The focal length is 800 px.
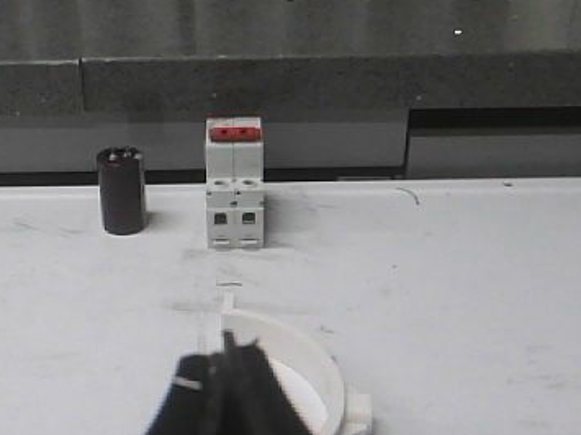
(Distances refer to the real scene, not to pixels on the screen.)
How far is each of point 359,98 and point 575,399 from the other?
247 millimetres

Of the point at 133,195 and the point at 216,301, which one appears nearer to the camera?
the point at 216,301

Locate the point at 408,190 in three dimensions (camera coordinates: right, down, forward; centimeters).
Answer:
(8.2, -1.9, 57.7)

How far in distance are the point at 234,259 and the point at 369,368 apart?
12.2 centimetres

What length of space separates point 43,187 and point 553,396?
0.367m

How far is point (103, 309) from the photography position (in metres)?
0.445

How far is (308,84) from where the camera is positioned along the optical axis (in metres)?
0.549

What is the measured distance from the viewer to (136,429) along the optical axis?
1.199ft

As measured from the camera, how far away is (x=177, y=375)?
10.5cm

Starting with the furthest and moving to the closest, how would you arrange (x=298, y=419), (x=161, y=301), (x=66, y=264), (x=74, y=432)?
(x=66, y=264) > (x=161, y=301) > (x=74, y=432) > (x=298, y=419)

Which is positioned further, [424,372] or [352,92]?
[352,92]

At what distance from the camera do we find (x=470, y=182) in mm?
589

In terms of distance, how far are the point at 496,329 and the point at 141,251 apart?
21.3 cm

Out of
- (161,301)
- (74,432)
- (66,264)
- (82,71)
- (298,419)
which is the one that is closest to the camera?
(298,419)

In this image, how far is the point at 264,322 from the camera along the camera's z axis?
1.327 ft

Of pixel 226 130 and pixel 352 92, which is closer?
pixel 226 130

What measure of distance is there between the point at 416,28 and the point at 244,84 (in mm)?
141

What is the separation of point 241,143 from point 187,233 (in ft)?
0.245

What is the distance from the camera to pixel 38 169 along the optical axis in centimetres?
58.2

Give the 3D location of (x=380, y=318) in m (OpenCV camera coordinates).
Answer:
(0.048, 0.054, 0.445)

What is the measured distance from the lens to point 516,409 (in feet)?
1.264

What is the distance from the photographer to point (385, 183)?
1.924ft

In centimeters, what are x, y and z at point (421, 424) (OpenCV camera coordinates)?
(5.8, 9.3, 37.5)
